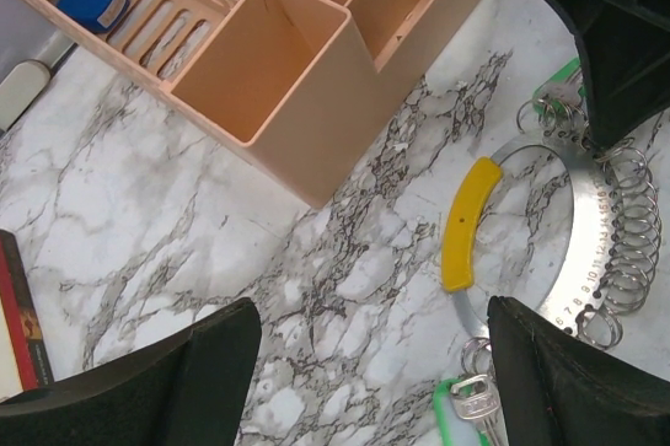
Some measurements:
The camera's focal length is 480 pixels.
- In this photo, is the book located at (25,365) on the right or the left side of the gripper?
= left
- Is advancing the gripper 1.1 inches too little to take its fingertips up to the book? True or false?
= true
